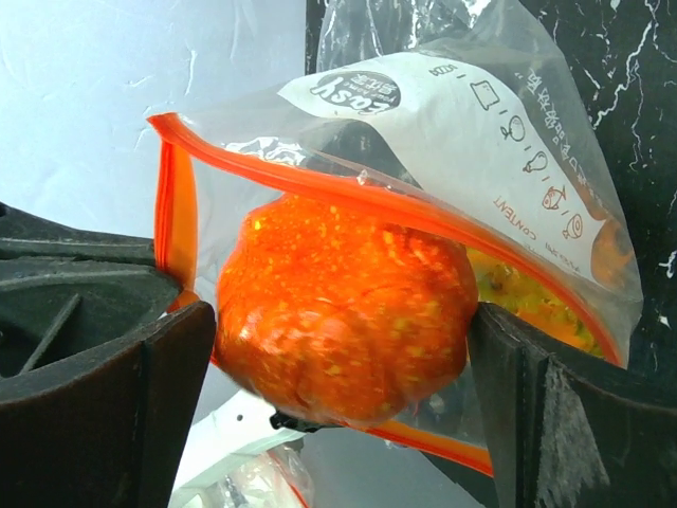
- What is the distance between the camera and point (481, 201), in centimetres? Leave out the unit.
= 15.0
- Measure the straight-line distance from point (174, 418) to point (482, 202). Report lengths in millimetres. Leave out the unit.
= 112
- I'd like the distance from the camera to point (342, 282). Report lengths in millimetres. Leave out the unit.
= 122
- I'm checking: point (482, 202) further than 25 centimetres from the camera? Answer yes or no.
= No
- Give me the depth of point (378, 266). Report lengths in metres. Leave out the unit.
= 0.123
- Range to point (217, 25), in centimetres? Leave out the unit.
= 61.5
